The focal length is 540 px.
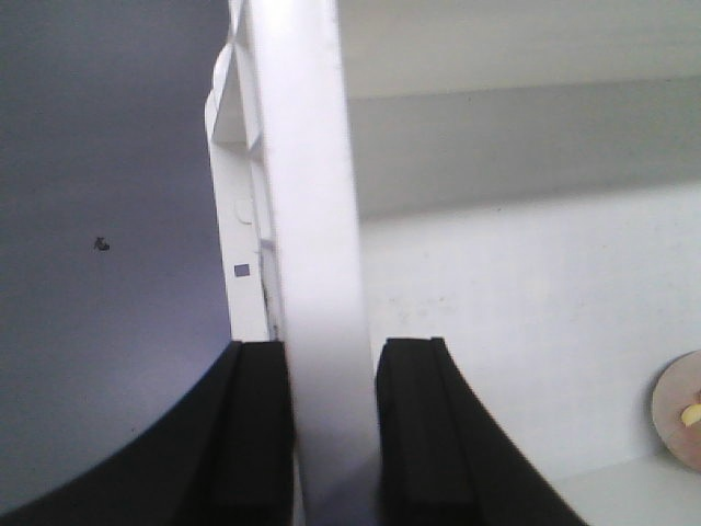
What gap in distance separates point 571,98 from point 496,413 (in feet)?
0.69

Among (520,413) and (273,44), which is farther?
(520,413)

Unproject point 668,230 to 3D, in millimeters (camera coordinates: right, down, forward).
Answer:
(225, -6, 371)

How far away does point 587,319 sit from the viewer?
35.5 cm

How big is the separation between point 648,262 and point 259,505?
1.223ft

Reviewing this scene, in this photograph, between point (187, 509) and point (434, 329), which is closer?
point (187, 509)

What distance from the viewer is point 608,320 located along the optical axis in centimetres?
35.9

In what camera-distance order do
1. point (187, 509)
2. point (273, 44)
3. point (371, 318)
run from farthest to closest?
point (371, 318) → point (273, 44) → point (187, 509)

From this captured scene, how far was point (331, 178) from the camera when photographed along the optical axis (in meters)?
0.09

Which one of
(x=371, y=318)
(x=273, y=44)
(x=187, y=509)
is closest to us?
(x=187, y=509)

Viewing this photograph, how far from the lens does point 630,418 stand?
1.172ft

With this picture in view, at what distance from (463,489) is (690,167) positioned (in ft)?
1.28

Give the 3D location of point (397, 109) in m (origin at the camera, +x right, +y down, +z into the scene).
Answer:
(0.036, -0.080, 0.332)

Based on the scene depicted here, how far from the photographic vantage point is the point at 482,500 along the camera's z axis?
6.5 centimetres

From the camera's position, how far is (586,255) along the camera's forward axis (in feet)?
1.17

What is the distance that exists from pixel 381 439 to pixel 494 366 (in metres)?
0.27

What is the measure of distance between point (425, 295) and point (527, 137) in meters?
0.12

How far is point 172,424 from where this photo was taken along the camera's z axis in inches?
3.12

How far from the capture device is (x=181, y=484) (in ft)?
0.21

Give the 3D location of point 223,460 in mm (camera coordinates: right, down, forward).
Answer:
(-16, 31, 75)

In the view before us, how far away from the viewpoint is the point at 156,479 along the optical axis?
66mm

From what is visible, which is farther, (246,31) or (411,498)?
(246,31)
